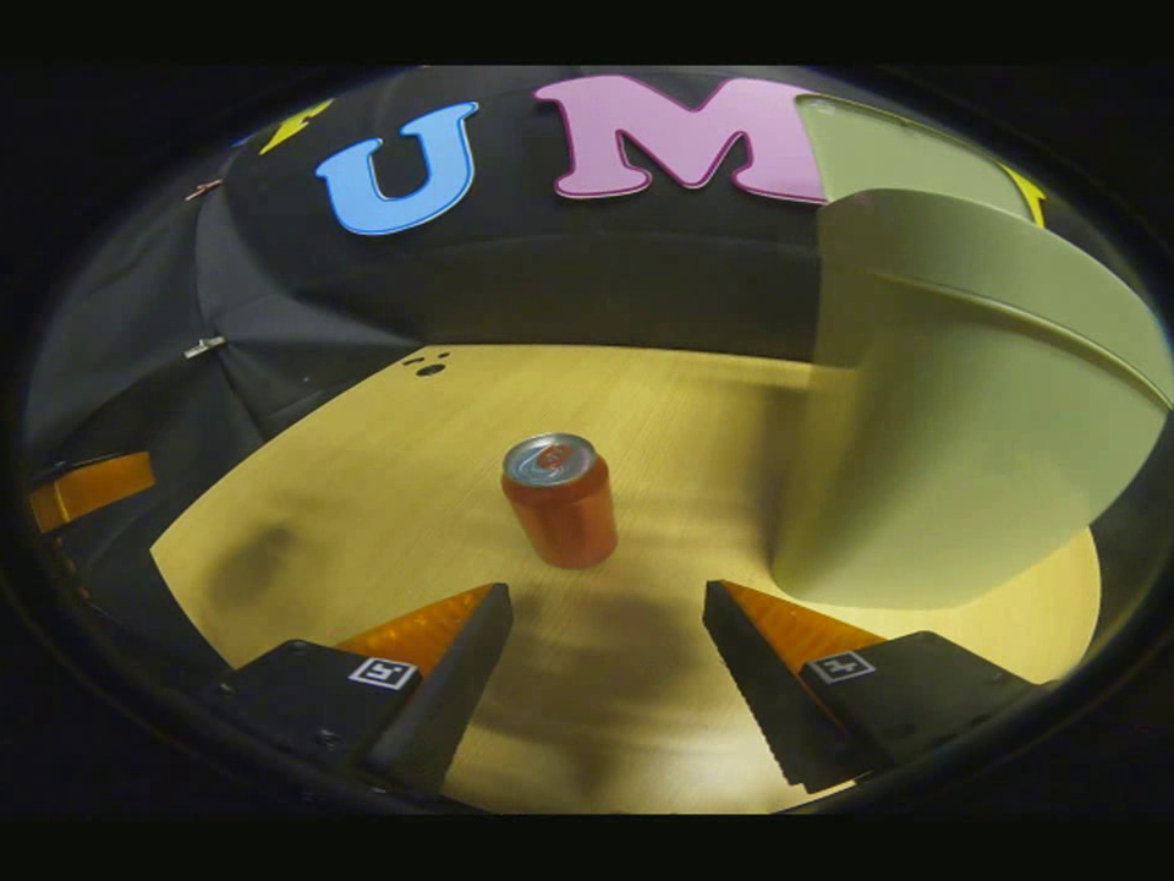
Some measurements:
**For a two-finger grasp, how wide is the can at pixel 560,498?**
Around 6.3 centimetres

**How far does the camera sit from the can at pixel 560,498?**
Around 21.8 centimetres

